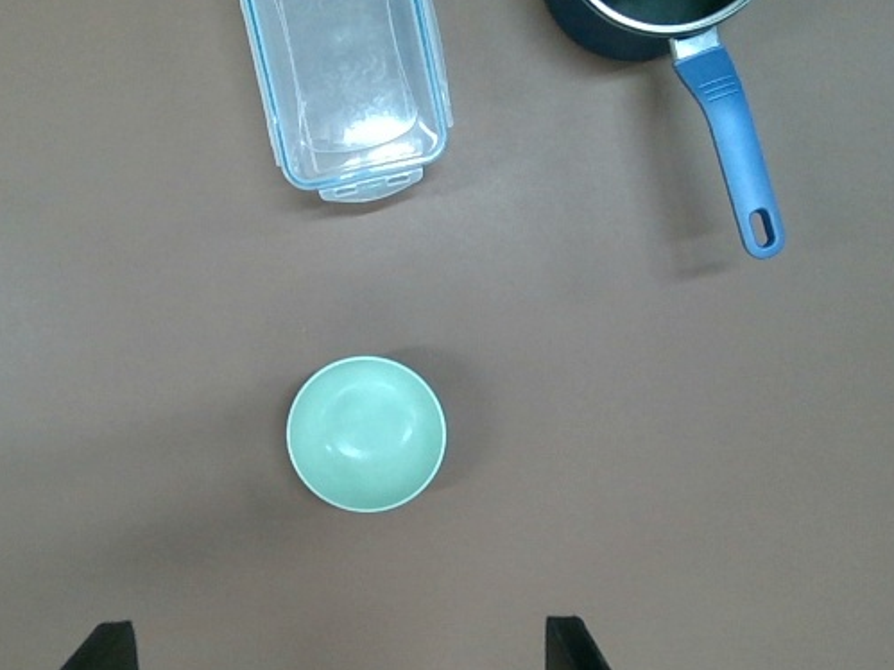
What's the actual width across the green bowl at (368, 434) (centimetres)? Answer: That'd be about 13.8 centimetres.
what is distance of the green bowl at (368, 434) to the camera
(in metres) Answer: Somewhere near 0.609 metres.
